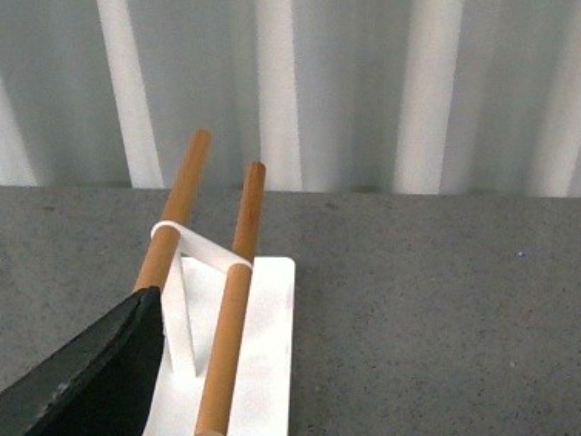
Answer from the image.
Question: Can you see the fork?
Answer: No.

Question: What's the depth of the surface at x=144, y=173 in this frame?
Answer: 26.2 in.

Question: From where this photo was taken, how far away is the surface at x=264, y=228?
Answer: 24.1 in.

